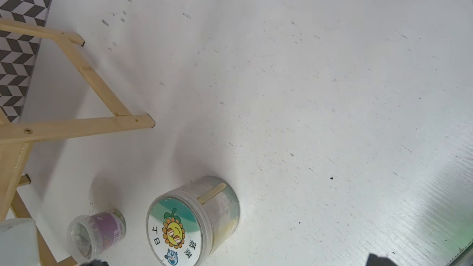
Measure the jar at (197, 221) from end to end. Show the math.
Physical size ≈ 11.2 cm
Edge pixels: (150, 245), (238, 201)
Apparent size = √((238 − 150)² + (245 − 201)²) = 98 px
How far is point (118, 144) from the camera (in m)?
0.429
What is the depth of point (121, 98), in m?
0.421
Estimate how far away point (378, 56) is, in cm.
26.1
